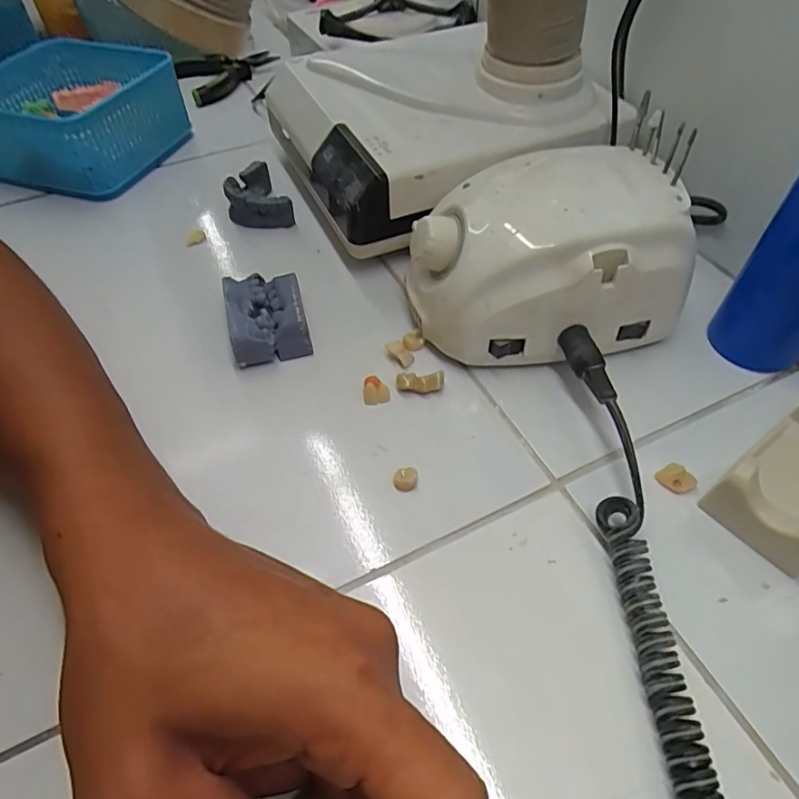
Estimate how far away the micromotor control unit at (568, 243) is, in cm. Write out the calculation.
Edge pixels: (410, 256), (696, 256)
Actual span ≈ 15.7 cm
Apparent span = 696 − 410 = 286 px
Focal length ≈ 540 px
Distance from the camera = focal length × actual span / apparent span = 540 × 15.7 / 286 = 29.6 cm
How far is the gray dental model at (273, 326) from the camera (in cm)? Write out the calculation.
Edge pixels: (255, 273), (271, 362)
Actual span ≈ 5.3 cm
Apparent span = √((271 − 255)² + (362 − 273)²) = 90 px
Distance from the camera = focal length × actual span / apparent span = 540 × 5.3 / 90 = 31.8 cm
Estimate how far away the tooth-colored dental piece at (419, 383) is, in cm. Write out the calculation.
Edge pixels: (395, 384), (444, 382)
Actual span ≈ 2.6 cm
Apparent span = √((444 − 395)² + (384 − 382)²) = 49 px
Distance from the camera = focal length × actual span / apparent span = 540 × 2.6 / 49 = 28.7 cm
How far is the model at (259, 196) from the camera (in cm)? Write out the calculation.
Edge pixels: (226, 198), (289, 198)
Actual span ≈ 4.7 cm
Apparent span = 289 − 226 = 63 px
Distance from the camera = focal length × actual span / apparent span = 540 × 4.7 / 63 = 40.3 cm
